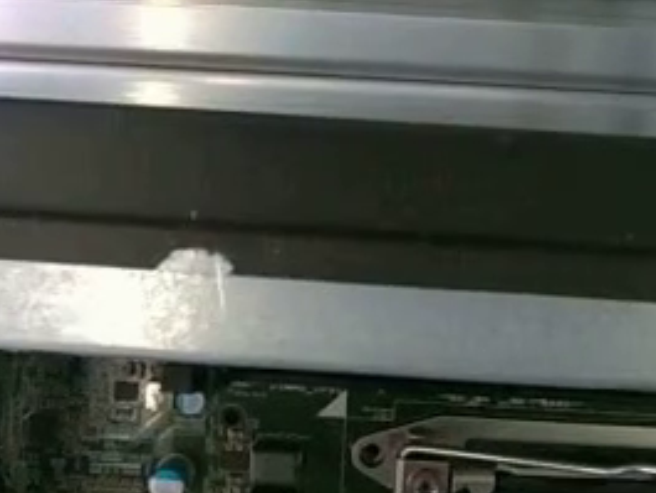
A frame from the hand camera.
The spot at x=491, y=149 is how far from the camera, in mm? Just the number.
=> 70
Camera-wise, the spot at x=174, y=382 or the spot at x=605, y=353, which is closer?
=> spot at x=605, y=353
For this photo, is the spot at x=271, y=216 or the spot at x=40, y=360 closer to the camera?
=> spot at x=271, y=216
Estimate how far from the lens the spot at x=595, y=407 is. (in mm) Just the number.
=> 223
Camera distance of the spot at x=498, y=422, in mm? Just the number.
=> 226
